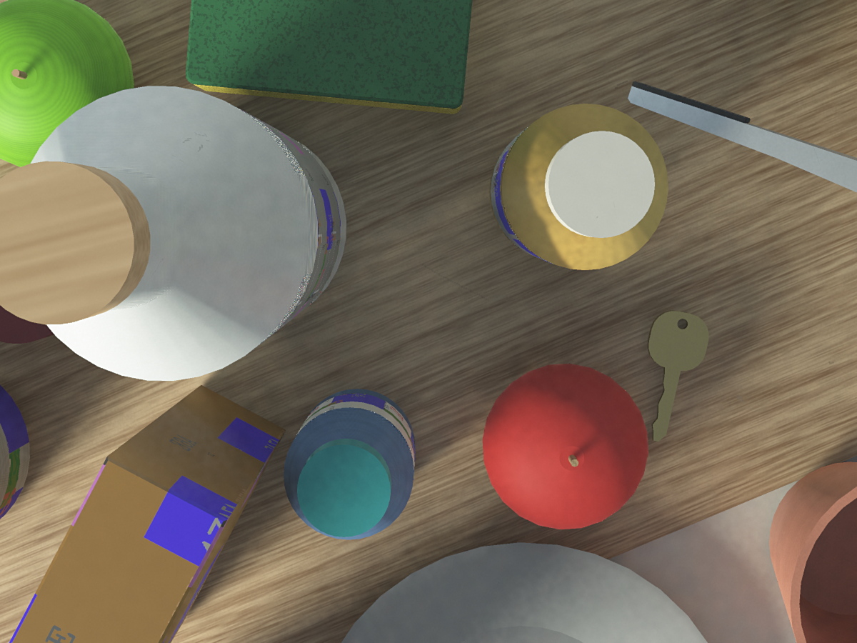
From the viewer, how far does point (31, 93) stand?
0.52m

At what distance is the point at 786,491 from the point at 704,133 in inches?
5.53

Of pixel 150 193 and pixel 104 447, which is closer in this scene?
pixel 150 193

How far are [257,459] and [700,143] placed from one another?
20.7 centimetres

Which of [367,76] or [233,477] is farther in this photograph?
[367,76]

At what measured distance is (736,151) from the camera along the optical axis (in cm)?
58.1

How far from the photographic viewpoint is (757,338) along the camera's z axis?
58.6cm

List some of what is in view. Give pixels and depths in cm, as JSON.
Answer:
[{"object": "box", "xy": [152, 526], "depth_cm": 41.5}]

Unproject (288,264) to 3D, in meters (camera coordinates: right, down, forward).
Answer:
(-0.035, -0.014, 0.390)

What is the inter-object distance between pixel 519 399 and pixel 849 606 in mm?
159

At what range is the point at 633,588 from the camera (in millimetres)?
575

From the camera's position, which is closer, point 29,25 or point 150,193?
point 150,193

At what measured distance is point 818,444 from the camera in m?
0.59

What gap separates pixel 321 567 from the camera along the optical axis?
59.2cm

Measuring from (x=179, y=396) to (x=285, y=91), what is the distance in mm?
126

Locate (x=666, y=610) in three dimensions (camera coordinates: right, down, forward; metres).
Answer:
(0.089, 0.108, 0.575)

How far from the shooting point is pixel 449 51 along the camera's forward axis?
0.54m

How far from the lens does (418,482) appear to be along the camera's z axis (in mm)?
590
